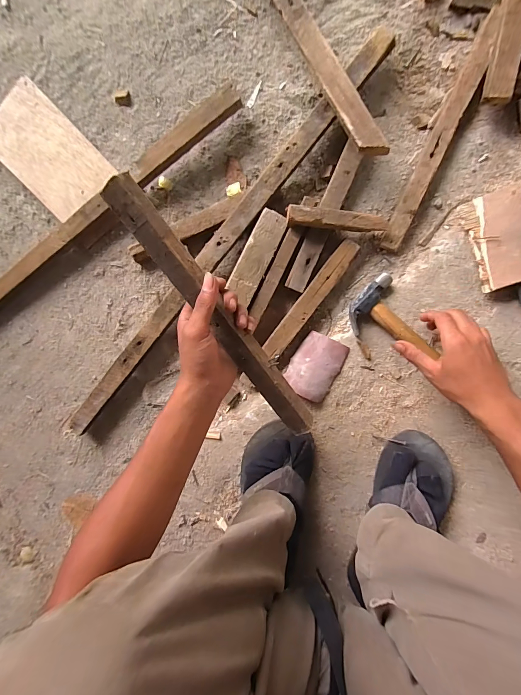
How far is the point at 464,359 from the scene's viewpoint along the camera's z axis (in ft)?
1.230

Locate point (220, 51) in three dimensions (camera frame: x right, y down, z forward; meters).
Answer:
(-0.062, -0.461, 0.497)

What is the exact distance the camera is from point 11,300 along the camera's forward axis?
567mm

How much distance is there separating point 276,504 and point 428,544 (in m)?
0.161

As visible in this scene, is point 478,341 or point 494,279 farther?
point 494,279

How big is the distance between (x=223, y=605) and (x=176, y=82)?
0.686m

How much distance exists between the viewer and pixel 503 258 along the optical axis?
0.434 meters

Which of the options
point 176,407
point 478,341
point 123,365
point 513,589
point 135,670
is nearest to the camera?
point 135,670

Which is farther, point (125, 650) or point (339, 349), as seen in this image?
point (339, 349)

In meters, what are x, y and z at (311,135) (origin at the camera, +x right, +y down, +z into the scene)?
(0.073, -0.304, 0.456)

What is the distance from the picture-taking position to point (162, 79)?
20.36 inches

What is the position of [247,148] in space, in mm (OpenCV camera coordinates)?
(-21, -318, 511)

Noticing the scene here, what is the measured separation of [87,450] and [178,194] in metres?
0.478

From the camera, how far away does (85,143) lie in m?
0.529

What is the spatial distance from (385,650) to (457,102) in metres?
0.654

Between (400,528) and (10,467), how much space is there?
0.681 meters

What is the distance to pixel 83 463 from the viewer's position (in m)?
0.585

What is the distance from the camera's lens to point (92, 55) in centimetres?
53.0

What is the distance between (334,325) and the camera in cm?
50.8

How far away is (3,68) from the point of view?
21.74 inches

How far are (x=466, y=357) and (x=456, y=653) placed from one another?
0.896ft

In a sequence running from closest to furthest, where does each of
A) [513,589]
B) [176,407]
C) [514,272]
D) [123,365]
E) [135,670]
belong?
[135,670] → [513,589] → [176,407] → [514,272] → [123,365]

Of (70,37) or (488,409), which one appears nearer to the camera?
(488,409)
